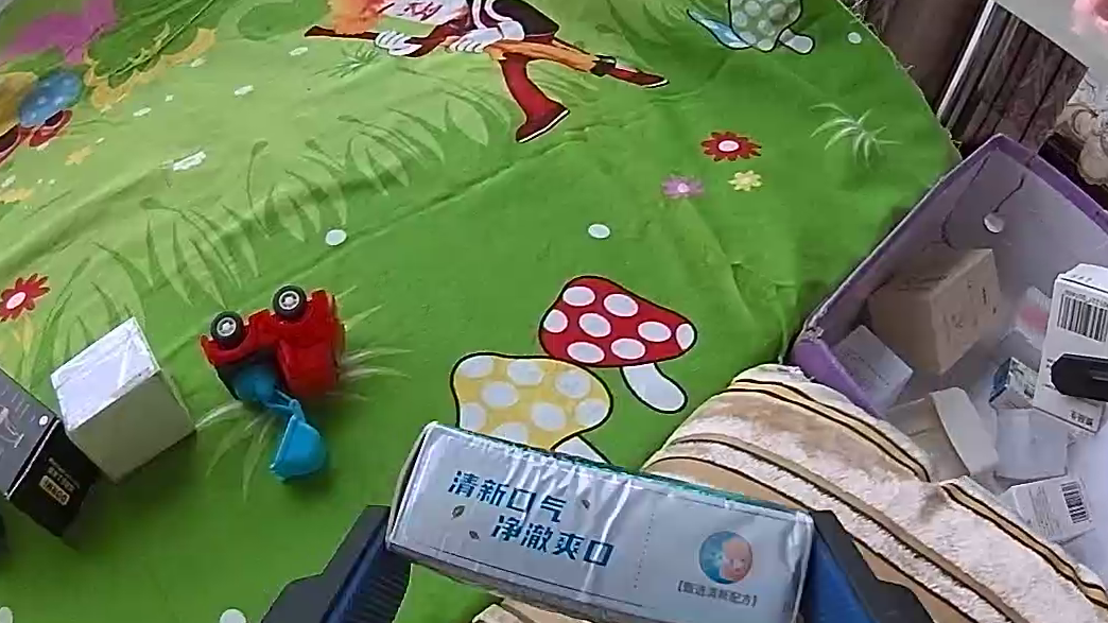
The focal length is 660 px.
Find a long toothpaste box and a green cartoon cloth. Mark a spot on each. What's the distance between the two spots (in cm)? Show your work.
Long toothpaste box: pixel (652, 554), depth ≈ 10.1 cm
Green cartoon cloth: pixel (446, 70), depth ≈ 37.8 cm
Offset across the image ≈ 22.9 cm
Depth offset = 37.8 - 10.1 = 27.7 cm
Distance = √(offset across the image² + depth offset²) = √(22.9² + 27.7²) = 35.9 cm
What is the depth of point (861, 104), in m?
0.400
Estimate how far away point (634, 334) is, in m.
0.273
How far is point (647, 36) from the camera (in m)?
0.399
